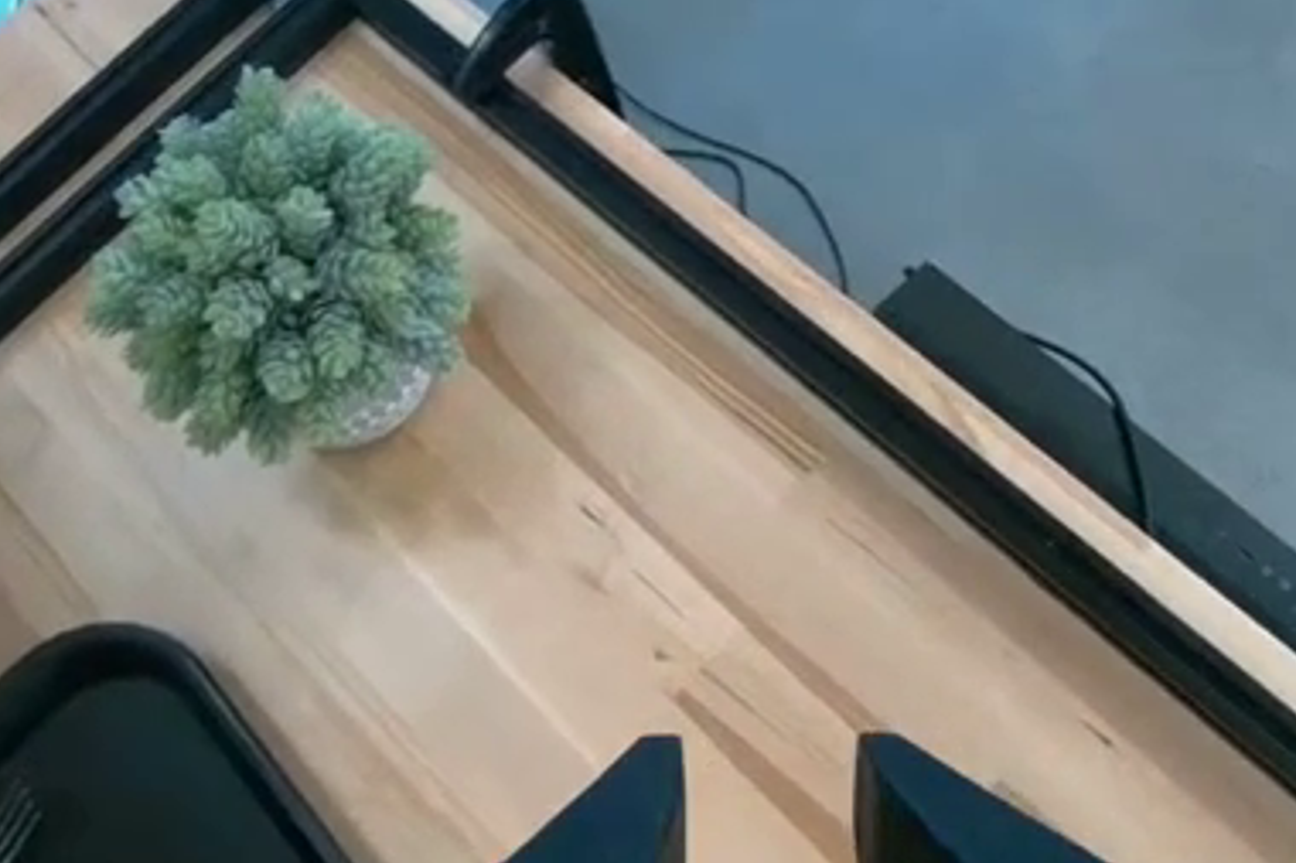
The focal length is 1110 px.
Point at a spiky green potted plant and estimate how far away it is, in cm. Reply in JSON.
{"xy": [281, 274], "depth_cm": 41.8}
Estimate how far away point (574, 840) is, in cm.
7.9
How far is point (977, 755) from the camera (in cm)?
44.1
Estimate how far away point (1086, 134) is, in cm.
145.9
